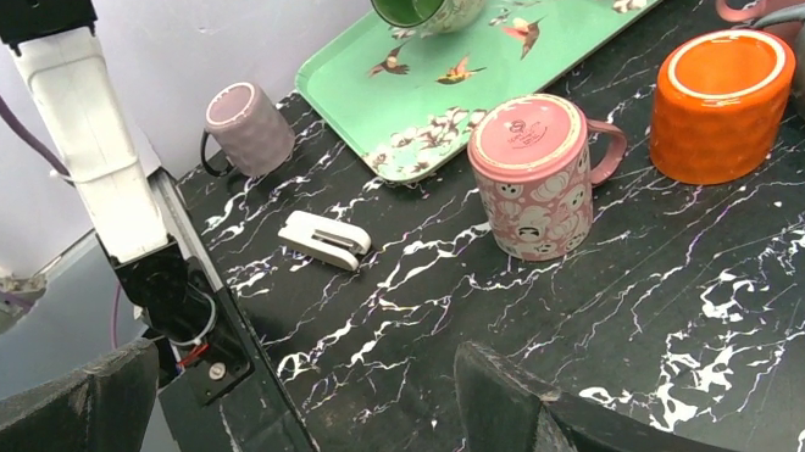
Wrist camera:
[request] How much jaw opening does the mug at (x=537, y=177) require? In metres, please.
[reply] Roughly 0.109 metres.
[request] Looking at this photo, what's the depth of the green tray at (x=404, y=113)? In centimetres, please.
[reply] Roughly 62.3 centimetres.
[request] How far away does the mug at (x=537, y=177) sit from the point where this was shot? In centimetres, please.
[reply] Roughly 37.6 centimetres.
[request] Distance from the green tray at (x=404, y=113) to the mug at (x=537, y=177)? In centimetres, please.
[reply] Roughly 28.4 centimetres.
